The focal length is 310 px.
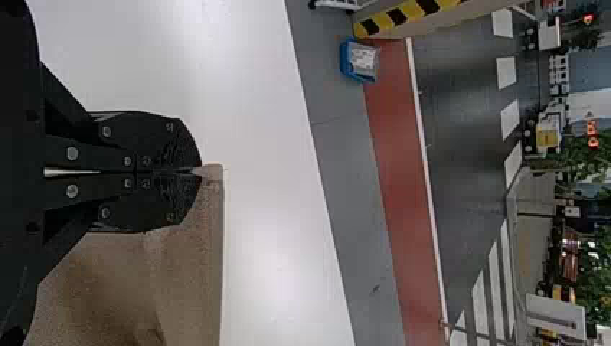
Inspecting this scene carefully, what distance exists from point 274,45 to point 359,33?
1.814 meters

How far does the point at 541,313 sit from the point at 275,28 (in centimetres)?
788.6

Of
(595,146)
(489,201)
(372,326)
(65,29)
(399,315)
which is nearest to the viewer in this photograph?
(65,29)

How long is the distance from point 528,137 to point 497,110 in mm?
2673

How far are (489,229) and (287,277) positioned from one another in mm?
5138

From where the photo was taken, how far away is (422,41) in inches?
118.13

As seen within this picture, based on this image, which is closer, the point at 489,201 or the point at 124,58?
the point at 124,58

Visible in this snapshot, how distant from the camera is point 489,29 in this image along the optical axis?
5063 millimetres

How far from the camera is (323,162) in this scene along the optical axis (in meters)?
1.830

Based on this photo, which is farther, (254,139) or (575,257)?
(575,257)

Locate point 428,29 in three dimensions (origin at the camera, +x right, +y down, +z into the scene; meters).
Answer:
(0.934, -1.079, 2.353)

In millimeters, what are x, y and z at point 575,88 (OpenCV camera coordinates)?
(9001, -2768, 10297)

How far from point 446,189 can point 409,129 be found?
1054 millimetres

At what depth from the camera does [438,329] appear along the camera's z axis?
3.140 meters

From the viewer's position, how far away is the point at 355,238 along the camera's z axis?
2.057 metres

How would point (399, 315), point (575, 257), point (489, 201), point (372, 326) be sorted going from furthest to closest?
1. point (575, 257)
2. point (489, 201)
3. point (399, 315)
4. point (372, 326)

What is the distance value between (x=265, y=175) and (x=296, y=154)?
71 mm

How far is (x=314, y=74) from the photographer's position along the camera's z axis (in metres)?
1.785

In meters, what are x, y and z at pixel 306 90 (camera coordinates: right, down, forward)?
(0.003, -0.451, 1.727)

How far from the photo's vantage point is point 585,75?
33.271 ft

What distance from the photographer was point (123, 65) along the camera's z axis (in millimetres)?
319

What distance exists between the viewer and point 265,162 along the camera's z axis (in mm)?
455

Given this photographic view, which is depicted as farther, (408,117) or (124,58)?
(408,117)
